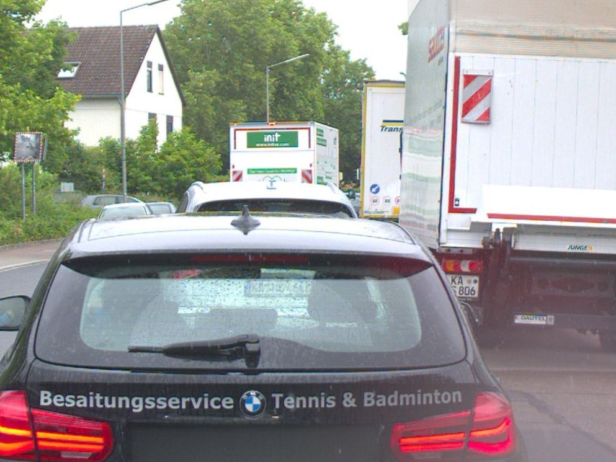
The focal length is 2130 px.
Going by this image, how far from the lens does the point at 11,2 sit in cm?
6545

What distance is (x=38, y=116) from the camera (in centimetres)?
6666

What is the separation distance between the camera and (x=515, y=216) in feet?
62.2

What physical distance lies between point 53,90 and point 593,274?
48.7m

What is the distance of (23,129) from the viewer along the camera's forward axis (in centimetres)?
6539

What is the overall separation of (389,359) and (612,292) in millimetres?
13119

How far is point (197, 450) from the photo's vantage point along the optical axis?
19.0 feet

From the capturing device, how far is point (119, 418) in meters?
5.81

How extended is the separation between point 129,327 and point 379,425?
96 centimetres

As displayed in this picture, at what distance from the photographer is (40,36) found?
219 feet

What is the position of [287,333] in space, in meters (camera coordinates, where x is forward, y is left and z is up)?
(6.19, 0.06, -0.30)

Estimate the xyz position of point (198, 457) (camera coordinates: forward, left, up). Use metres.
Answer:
(5.82, 0.30, -0.62)

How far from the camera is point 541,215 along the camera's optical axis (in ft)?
62.3

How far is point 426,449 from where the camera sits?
5844 millimetres

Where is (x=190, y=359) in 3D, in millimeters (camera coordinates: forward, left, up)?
(6599, 366, -399)

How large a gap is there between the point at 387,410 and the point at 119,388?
736 millimetres
